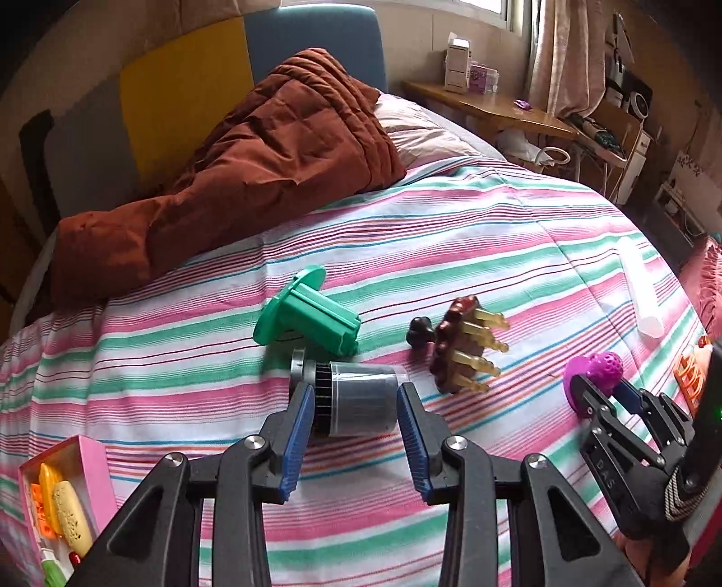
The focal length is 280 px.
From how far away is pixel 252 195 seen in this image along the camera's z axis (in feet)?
0.788

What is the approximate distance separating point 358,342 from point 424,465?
0.137 m

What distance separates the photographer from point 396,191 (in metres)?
0.303

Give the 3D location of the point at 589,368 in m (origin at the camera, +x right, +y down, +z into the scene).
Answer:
(0.189, 0.042, 0.160)

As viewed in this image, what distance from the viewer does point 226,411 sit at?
171 millimetres

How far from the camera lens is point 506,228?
0.892ft

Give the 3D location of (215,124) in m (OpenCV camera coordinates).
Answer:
(-0.368, -0.504, 0.535)

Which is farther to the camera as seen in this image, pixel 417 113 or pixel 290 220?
pixel 417 113

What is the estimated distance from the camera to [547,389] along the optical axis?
17.3 centimetres

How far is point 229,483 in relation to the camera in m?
0.055

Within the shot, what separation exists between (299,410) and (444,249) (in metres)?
0.212

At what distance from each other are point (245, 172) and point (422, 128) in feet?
1.089

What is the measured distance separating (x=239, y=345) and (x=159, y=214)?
174 mm

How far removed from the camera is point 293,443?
0.247 feet

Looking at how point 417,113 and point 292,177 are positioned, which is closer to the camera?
point 292,177

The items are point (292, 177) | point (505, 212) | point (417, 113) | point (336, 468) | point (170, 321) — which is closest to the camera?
point (336, 468)

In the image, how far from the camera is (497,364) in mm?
188
